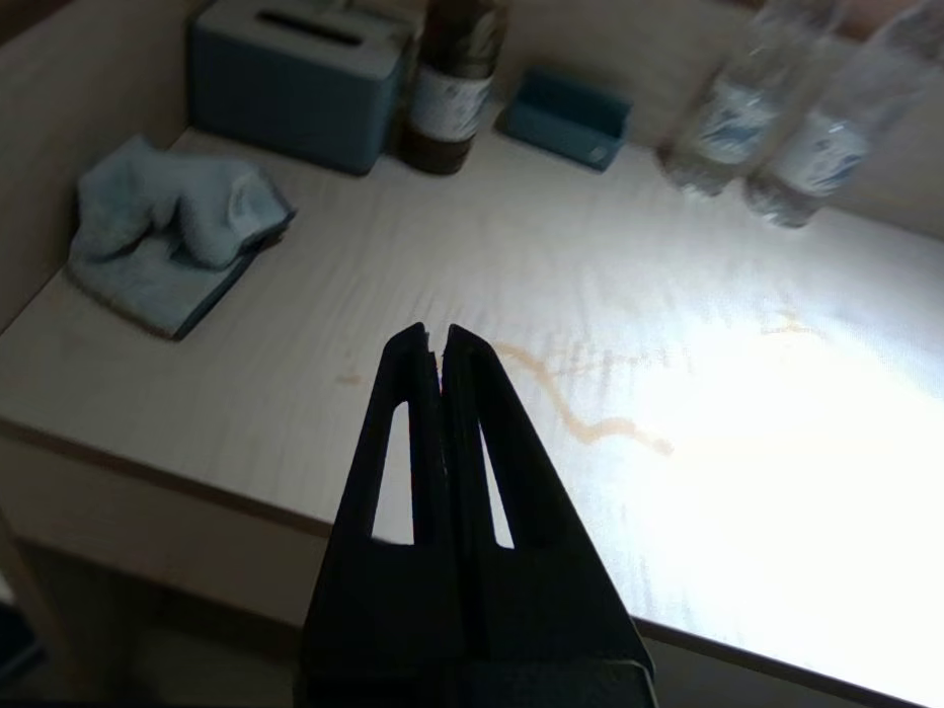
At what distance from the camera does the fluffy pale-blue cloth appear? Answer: 42.1 cm.
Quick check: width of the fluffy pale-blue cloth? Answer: 11.3 cm.
